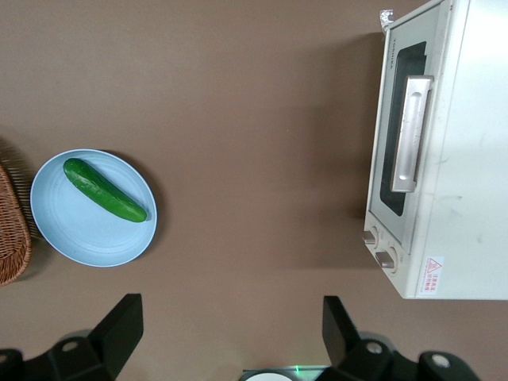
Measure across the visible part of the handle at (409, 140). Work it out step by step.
True size ≈ 13.1 cm
Edge pixels: (401, 192), (420, 76)
Size in pixels = √((420 - 401)² + (192 - 76)²) = 118 px
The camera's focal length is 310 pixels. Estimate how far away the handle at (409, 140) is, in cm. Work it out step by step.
Depth = focal length · true size / size in pixels = 310 · 13.1 / 118 = 34.4 cm
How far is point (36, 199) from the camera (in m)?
0.545
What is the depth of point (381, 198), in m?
0.485
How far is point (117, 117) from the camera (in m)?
0.521
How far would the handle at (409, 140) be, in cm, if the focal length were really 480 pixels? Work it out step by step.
Depth = focal length · true size / size in pixels = 480 · 13.1 / 118 = 53.3 cm
